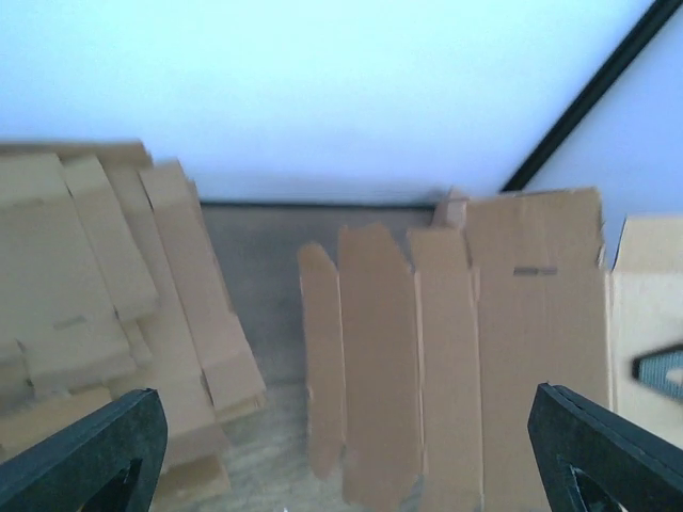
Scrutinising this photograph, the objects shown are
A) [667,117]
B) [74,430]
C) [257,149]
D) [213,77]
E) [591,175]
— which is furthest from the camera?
[591,175]

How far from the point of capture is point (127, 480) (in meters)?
0.081

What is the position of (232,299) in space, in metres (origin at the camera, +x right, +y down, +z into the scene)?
(-0.153, 0.053, 0.563)

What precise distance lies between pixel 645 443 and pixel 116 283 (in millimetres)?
525

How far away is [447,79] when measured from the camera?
652 millimetres

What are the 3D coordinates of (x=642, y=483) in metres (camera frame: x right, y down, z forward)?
(0.043, 0.033, 0.060)

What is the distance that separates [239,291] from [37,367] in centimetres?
23.8

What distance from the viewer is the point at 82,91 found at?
47.8 cm

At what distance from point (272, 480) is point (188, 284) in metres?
0.255

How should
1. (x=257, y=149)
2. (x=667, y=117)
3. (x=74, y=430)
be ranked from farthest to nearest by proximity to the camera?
(x=667, y=117) > (x=257, y=149) > (x=74, y=430)

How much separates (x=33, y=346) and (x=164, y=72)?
1.102 feet

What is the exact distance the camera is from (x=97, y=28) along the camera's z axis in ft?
1.421

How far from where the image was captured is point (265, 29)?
0.492 metres

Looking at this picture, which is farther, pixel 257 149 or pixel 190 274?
pixel 257 149

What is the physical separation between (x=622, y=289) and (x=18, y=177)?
2.038 feet

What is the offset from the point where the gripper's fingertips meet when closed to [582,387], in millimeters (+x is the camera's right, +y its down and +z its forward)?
(155, 50, 178)

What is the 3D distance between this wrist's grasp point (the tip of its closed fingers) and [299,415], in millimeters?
428

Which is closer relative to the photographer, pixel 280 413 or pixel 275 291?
pixel 280 413

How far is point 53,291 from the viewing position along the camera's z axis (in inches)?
18.11

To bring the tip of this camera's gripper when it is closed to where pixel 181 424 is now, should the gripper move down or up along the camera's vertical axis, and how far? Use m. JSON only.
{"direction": "down", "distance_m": 0.135}

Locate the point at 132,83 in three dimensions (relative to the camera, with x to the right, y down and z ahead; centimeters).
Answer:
(-25.3, -20.9, 49.1)

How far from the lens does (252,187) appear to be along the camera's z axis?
2.257 ft

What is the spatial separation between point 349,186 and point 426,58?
254mm

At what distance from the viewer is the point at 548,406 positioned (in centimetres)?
8.7

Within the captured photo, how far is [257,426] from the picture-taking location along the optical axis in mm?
468

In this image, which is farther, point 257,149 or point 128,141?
point 257,149

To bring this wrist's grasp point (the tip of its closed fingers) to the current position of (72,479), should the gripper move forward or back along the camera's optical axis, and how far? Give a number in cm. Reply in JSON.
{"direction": "back", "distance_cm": 3.1}
